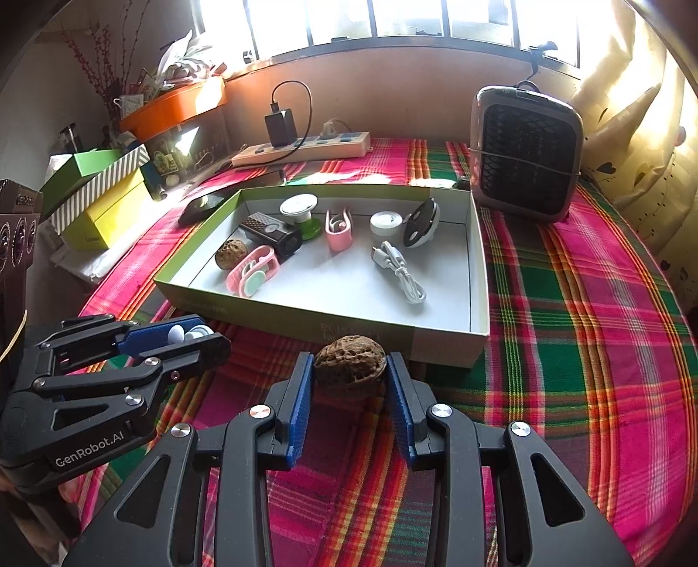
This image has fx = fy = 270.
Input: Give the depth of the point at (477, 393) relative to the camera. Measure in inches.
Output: The camera is 5.1 in from the point at (477, 393).
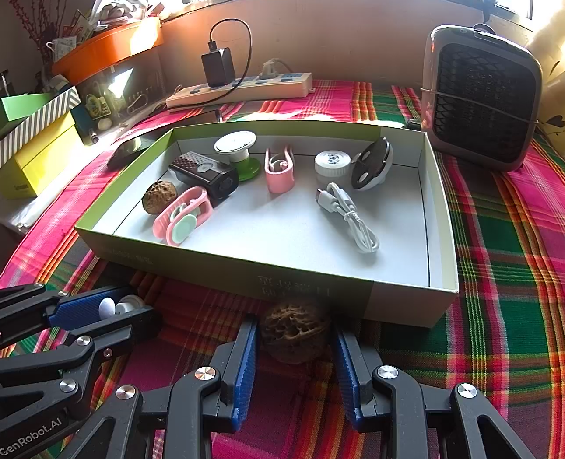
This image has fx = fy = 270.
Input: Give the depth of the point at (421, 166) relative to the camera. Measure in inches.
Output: The camera is 7.5 in from the point at (421, 166).
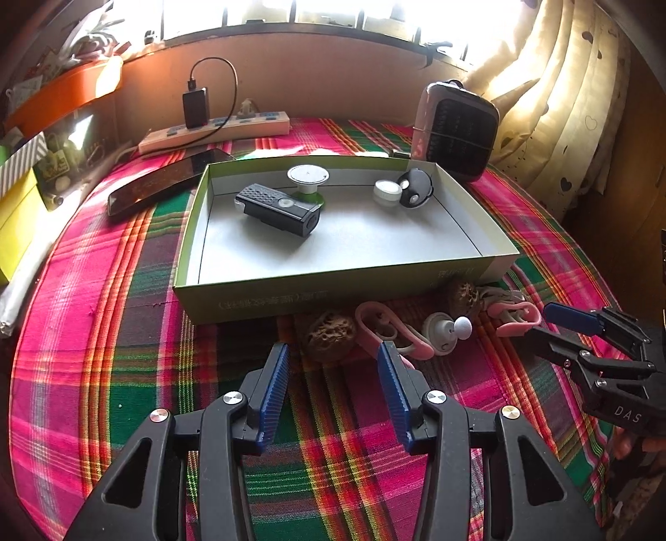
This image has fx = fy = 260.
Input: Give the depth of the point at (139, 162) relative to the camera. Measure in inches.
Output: The camera is 11.2 in from the point at (139, 162).
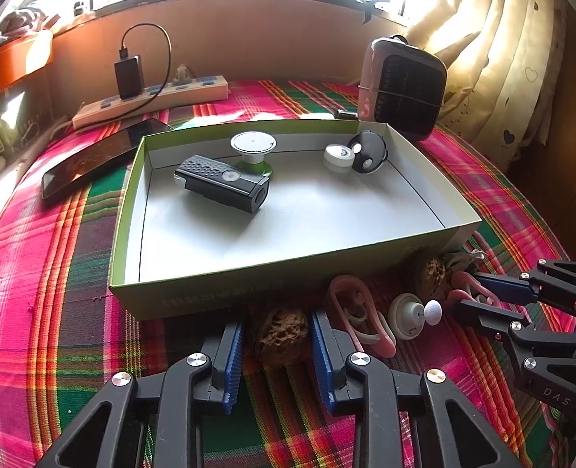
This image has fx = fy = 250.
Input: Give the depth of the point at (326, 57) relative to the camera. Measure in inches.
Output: The camera is 18.1 in from the point at (326, 57).
